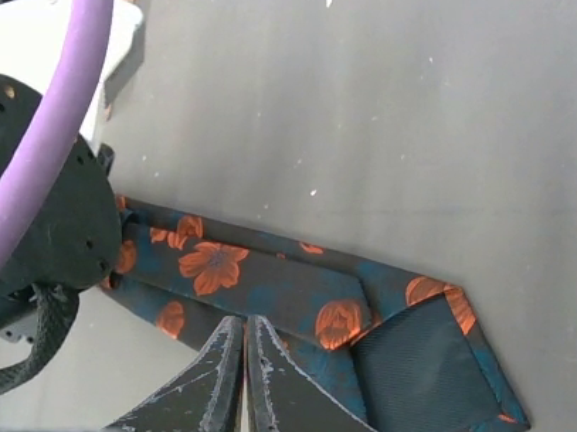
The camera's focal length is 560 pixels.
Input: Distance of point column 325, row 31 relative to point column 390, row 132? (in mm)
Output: 77
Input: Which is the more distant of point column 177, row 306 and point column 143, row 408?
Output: point column 177, row 306
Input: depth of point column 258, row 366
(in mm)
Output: 103
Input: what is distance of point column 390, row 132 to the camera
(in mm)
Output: 256
